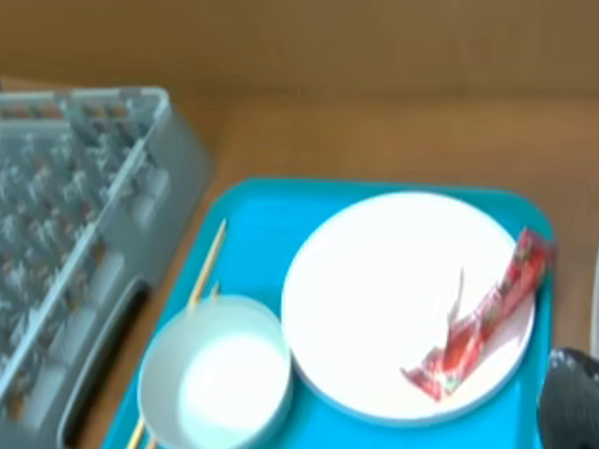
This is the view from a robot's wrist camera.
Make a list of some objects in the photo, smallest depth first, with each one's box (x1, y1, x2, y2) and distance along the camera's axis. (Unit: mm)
- red candy wrapper: [403, 228, 555, 401]; 424 mm
- white plate: [281, 192, 534, 424]; 496 mm

